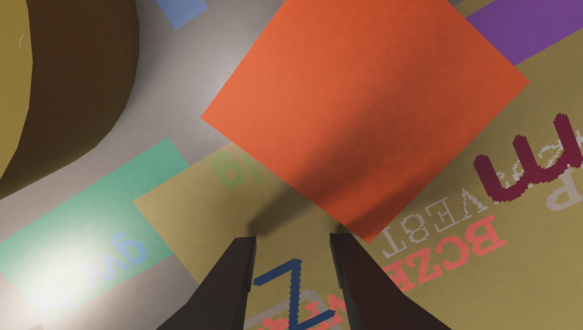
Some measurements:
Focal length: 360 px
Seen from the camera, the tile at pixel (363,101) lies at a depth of 11.3 cm.
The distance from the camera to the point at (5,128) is 7.1 cm.
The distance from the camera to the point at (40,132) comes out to 7.8 cm.
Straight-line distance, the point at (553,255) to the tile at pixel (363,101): 9.4 cm.
